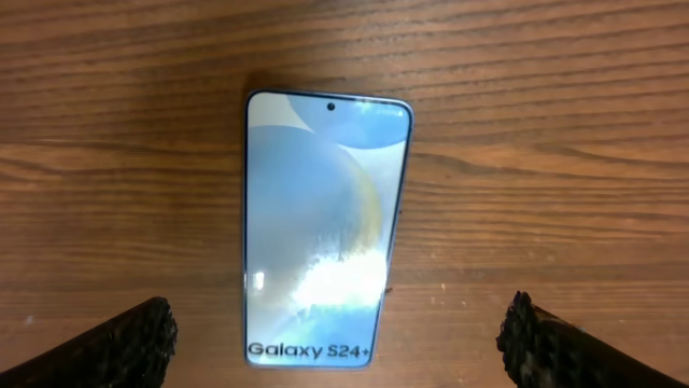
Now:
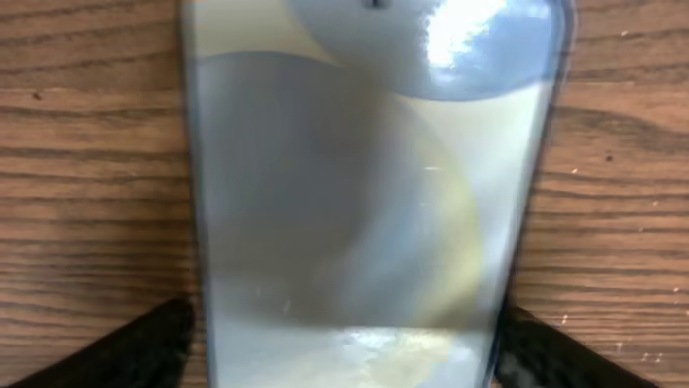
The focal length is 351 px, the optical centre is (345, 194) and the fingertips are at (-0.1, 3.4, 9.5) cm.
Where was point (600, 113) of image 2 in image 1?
[441, 156]
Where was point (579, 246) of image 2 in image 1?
[436, 218]
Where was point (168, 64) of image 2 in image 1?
[236, 131]
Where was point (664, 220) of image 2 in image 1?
[476, 205]
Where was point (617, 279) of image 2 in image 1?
[456, 234]
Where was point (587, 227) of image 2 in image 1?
[440, 209]
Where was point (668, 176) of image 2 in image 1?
[475, 185]
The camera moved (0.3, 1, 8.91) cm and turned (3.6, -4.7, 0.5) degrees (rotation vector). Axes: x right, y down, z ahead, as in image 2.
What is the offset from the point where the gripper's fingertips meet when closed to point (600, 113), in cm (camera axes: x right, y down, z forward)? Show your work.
In image 1: (441, 156)
Lens distortion: small
With the camera's turn undone = (441, 156) rotated by (-3.6, 4.7, -0.5) degrees = (472, 177)
Shift in x = 472 - 600 = -128 px
Pixels from centre = 472 - 345 = 127 px
Depth = (focal length * move right - pixels from centre * move ahead) / shift = (351 * 0.3 - 127 * 8.91) / (-128) = (105.3 - 1131.57) / (-128) = -1026.27 / (-128) = 8.0 cm
Right of the camera = (x - centre x) * depth / focal length = (600 - 345) * 8.0 / 351 = 5.8 cm
Down from the camera = (y - centre y) * depth / focal length = (113 - 194) * 8.0 / 351 = -1.8 cm
From the fingertips = (right, down, depth) - fingertips = (5.8, -1.8, 8.0) - (-0.1, 3.4, 9.5) = (5.9, -5.2, -1.5) cm
Would the fingertips close on that exact spot? no
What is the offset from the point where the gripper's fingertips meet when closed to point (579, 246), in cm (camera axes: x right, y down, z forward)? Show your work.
In image 1: (436, 218)
Lens distortion: small
With the camera's turn undone = (436, 218) rotated by (-3.6, 4.7, -0.5) degrees = (468, 240)
Shift in x = 468 - 579 = -111 px
Pixels from centre = 468 - 345 = 123 px
Depth = (focal length * move right - pixels from centre * move ahead) / shift = (351 * 0.3 - 123 * 8.91) / (-111) = (105.3 - 1095.93) / (-111) = -990.63 / (-111) = 8.9 cm
Right of the camera = (x - centre x) * depth / focal length = (579 - 345) * 8.9 / 351 = 5.9 cm
Down from the camera = (y - centre y) * depth / focal length = (246 - 194) * 8.9 / 351 = 1.3 cm
From the fingertips = (right, down, depth) - fingertips = (5.9, 1.3, 8.9) - (-0.1, 3.4, 9.5) = (6.0, -2.1, -0.6) cm
Would the fingertips close on that exact spot? no
